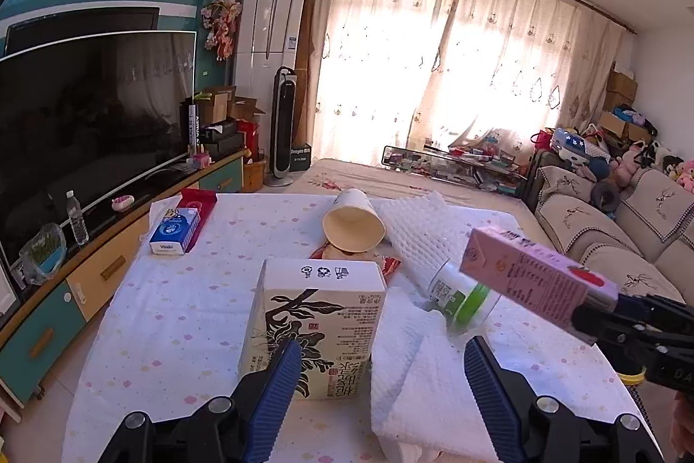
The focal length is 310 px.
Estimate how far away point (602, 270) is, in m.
1.214
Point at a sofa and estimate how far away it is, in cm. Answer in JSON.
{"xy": [633, 234], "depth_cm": 155.0}
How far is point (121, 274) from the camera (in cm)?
103.3
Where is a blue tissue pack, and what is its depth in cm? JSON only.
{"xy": [174, 232], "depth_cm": 34.2}
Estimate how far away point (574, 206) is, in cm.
166.3
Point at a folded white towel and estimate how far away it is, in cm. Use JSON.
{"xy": [422, 379], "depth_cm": 20.2}
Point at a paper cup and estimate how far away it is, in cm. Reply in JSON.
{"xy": [355, 226], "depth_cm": 39.3}
